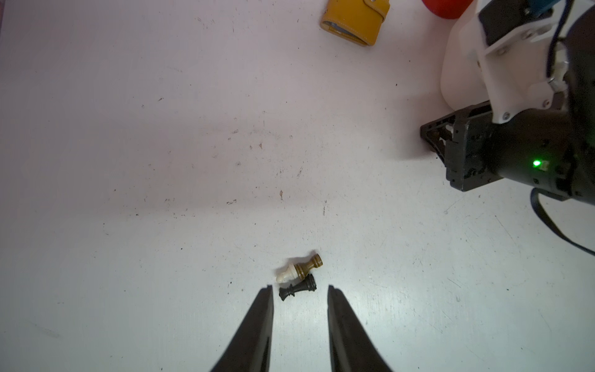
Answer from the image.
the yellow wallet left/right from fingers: Right 7 centimeters
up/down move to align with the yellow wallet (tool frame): Up 15 centimeters
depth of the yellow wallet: 28 centimeters
